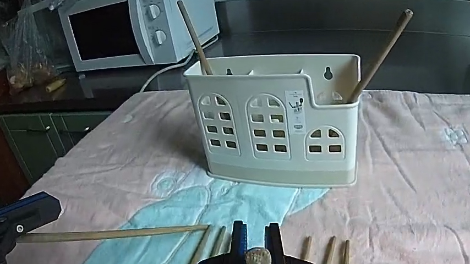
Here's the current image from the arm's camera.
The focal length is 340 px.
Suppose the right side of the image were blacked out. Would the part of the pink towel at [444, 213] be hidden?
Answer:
yes
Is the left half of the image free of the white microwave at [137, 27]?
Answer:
no
